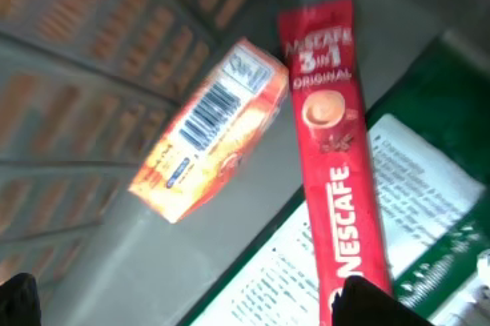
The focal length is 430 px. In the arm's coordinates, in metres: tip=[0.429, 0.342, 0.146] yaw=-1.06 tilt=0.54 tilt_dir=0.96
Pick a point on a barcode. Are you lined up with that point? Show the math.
Barcode: at (217, 105)
Going straight down, the gripper lands at: (244, 220)
Gap right in the picture ≈ -0.006 m
Gap up in the picture ≈ 0.051 m
Picture right, in the arm's axes = (cos(yaw), sin(yaw)) = (cos(-1.06), sin(-1.06)) = (0.489, -0.872)
Picture up, in the arm's axes = (-sin(yaw), cos(yaw)) = (0.872, 0.489)
Move = gap right × picture right + gap up × picture up = -0.006 × (0.489, -0.872) + 0.051 × (0.872, 0.489) = (0.042, 0.030) m
Goal = tip + move = (0.429, 0.342) + (0.042, 0.030) = (0.471, 0.372) m
Length of the move = √(0.042² + 0.030²) = 0.052 m
Lined up (within 0.02 m)? 0.052 ≥ 0.02, so no
